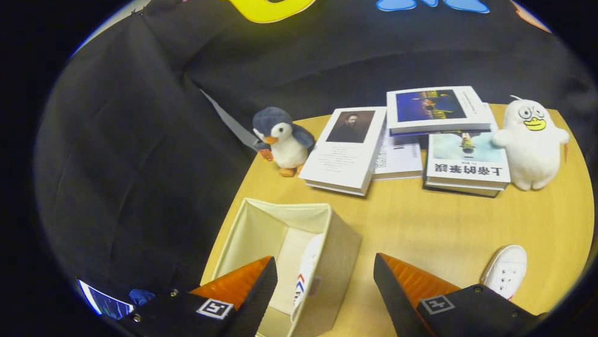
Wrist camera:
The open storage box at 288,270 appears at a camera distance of 0.404 metres.
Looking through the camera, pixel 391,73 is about 0.530 metres away.
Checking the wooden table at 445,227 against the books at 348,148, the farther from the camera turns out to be the books.
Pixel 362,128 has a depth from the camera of 0.490 metres.
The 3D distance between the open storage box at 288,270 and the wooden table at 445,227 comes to 0.359 metres.
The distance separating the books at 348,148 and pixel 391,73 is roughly 0.358 metres.
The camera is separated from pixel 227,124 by 1.160 metres.
